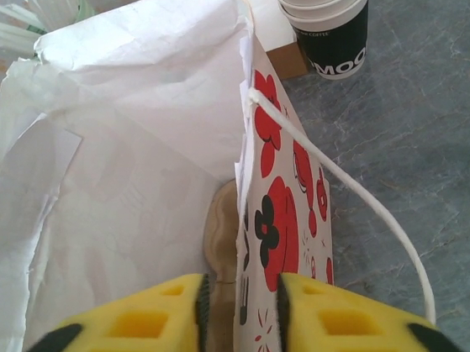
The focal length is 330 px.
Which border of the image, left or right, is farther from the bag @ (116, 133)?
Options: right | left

right

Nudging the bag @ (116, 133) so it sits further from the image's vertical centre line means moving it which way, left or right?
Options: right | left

left

